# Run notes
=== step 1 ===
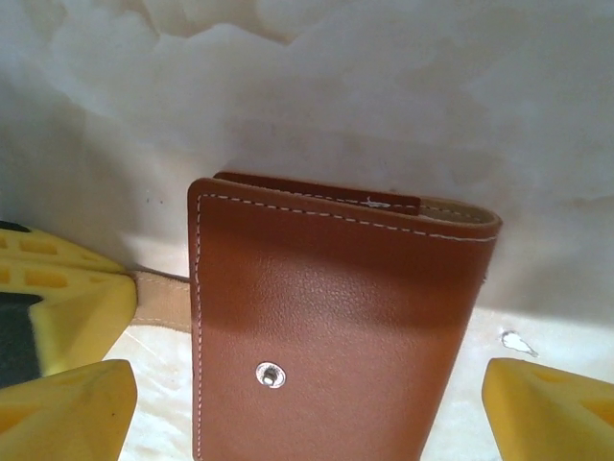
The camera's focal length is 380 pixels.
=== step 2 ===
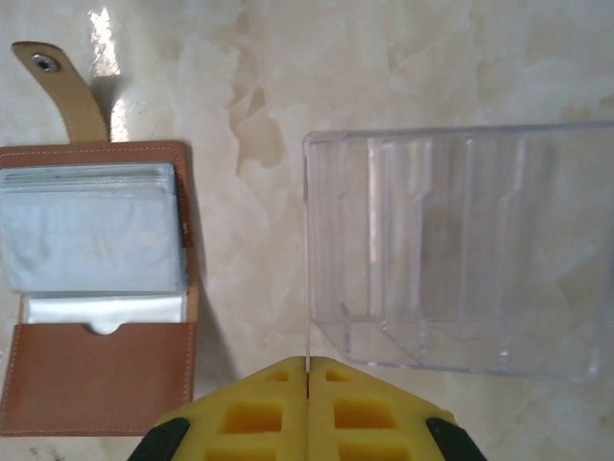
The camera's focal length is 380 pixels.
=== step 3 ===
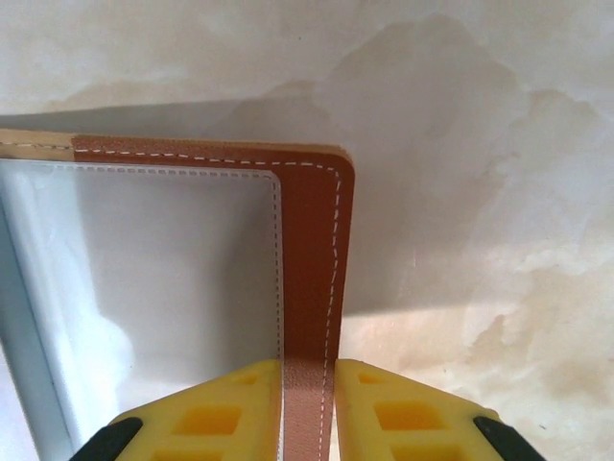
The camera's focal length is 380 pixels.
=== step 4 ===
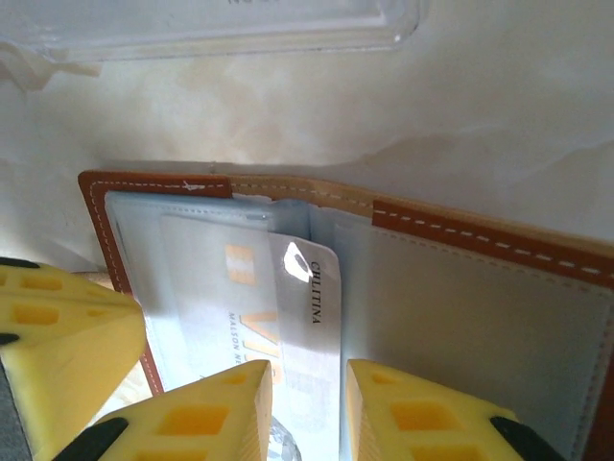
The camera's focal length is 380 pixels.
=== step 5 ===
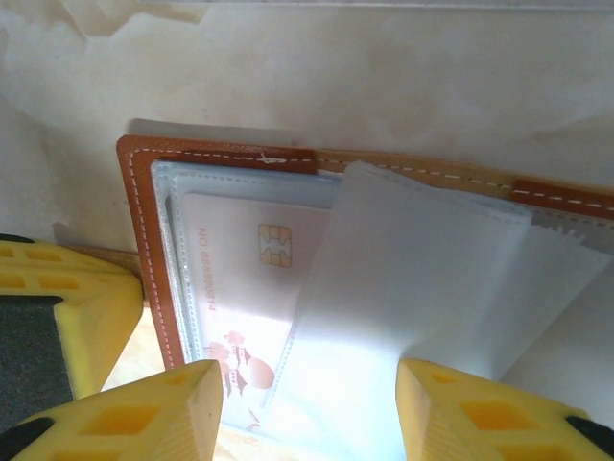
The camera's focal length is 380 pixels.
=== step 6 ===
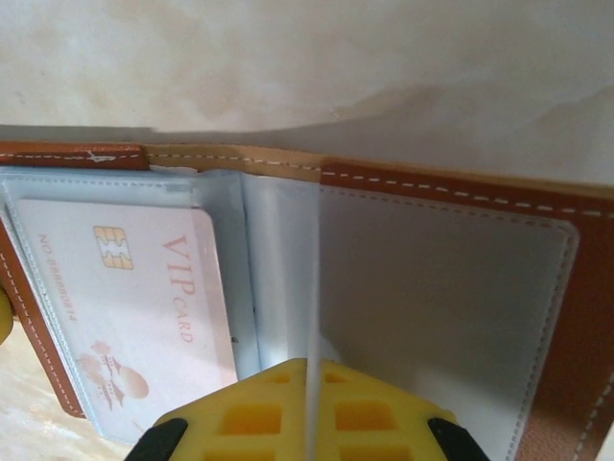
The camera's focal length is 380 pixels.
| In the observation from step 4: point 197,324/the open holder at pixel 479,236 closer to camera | The open holder at pixel 479,236 |
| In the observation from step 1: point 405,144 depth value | 95 millimeters |
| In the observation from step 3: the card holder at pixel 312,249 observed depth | 87 millimeters |
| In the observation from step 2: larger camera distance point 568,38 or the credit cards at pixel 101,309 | The credit cards at pixel 101,309 |
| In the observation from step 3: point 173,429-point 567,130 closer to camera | Point 173,429 |
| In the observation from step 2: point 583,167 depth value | 194 millimeters |
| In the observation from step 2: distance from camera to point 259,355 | 226 millimeters |
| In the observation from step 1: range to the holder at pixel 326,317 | 96 millimeters |
